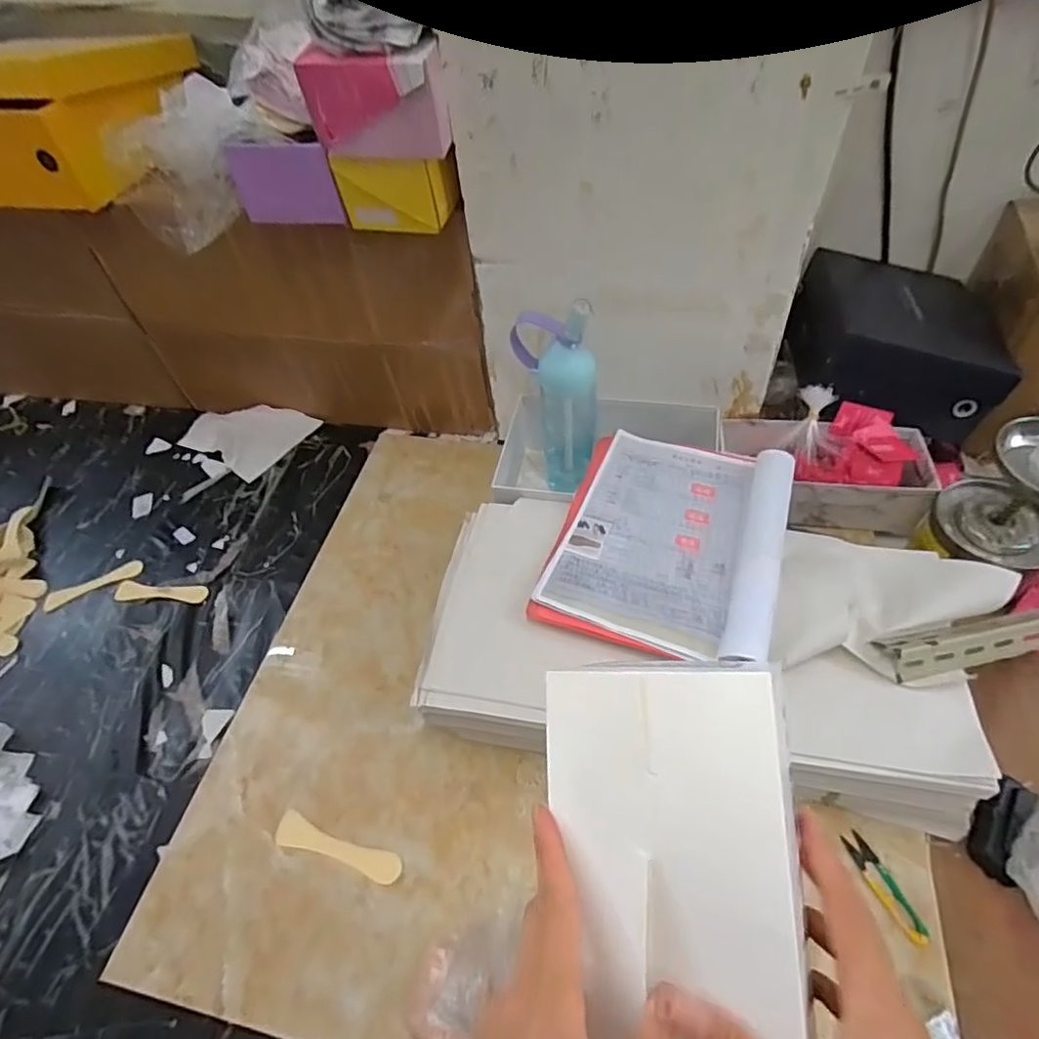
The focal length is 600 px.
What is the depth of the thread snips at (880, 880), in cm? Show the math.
Edges: (846, 836), (925, 945)
Physical size: about 13.2 cm
Apparent size = sqrt((925 - 846)^2 + (945 - 836)^2) = 135 px
Distance = focal length * physical size / apparent size = 600 * 13.2 / 135 = 58.7 cm
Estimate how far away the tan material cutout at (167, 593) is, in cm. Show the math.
Edges: (115, 590), (208, 594)
Physical size: about 14.3 cm
Apparent size = sqrt((208 - 115)^2 + (594 - 590)^2) = 93 px
Distance = focal length * physical size / apparent size = 600 * 14.3 / 93 = 92.3 cm
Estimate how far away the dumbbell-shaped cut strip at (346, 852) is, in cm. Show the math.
Edges: (278, 825), (400, 877)
Physical size: about 14.5 cm
Apparent size = sqrt((400 - 278)^2 + (877 - 825)^2) = 133 px
Distance = focal length * physical size / apparent size = 600 * 14.5 / 133 = 65.4 cm
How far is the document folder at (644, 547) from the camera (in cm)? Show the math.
Edges: (534, 587), (774, 621)
Physical size: about 28.9 cm
Apparent size = sqrt((774 - 534)^2 + (621 - 587)^2) = 242 px
Distance = focal length * physical size / apparent size = 600 * 28.9 / 242 = 71.7 cm
